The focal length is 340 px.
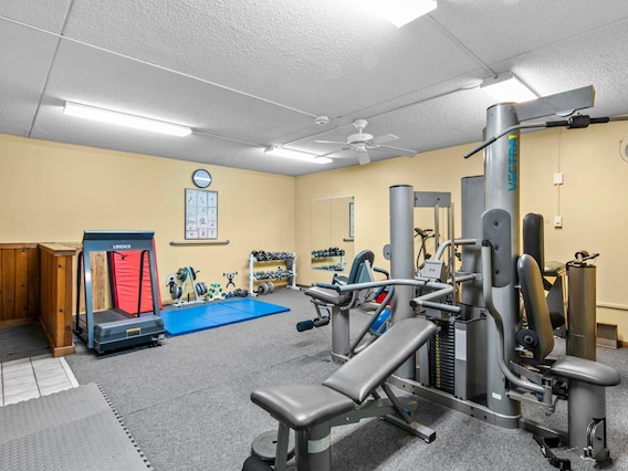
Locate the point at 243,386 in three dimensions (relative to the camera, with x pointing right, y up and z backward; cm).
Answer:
(-58, -125, -281)

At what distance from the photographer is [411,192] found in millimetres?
2704

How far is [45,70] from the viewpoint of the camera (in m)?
2.78

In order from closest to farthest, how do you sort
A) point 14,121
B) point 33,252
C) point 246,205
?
point 14,121 < point 33,252 < point 246,205

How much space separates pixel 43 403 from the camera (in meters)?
2.55

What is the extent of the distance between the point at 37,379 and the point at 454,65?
433 centimetres

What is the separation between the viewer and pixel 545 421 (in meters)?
2.21

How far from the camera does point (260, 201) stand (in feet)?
23.7

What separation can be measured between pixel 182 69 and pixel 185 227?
3.85m

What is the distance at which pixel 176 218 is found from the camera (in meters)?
6.06

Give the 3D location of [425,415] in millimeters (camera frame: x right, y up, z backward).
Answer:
(776, -1250, -2312)

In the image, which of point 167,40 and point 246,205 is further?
point 246,205

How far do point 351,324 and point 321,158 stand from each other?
115 inches

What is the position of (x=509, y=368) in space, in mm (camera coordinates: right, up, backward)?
(1214, -827, -2040)

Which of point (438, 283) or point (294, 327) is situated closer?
point (438, 283)

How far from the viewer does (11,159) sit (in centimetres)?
464

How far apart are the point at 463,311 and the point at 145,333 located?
329 centimetres

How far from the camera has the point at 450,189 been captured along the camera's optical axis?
511cm

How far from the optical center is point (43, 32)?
2269 mm

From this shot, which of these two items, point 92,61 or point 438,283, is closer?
point 438,283

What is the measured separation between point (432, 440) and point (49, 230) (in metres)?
5.47

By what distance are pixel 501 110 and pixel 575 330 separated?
192 centimetres

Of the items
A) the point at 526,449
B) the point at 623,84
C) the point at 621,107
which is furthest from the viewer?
the point at 621,107
